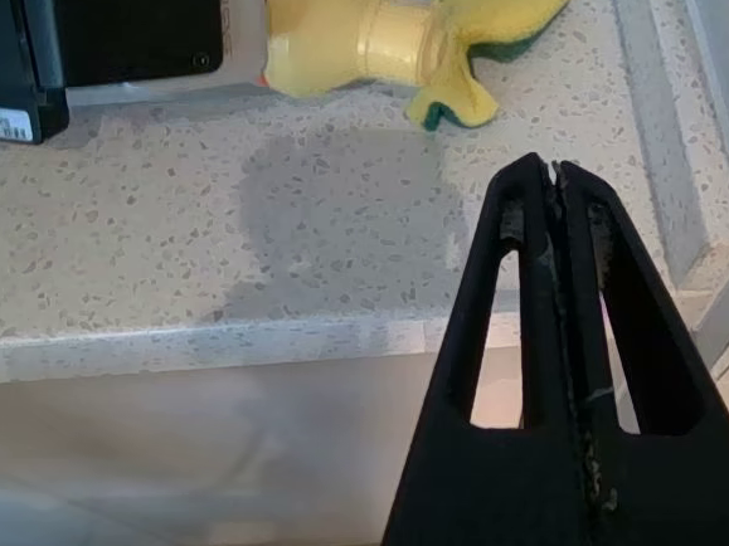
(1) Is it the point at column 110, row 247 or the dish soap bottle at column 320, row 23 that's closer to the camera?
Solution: The dish soap bottle at column 320, row 23.
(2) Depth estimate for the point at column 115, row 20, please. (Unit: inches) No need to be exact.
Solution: 7 inches.
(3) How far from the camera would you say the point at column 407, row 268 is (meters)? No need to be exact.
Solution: 0.28 meters.
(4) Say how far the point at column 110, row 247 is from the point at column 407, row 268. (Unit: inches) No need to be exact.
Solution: 4 inches.
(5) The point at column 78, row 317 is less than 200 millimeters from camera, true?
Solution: No.
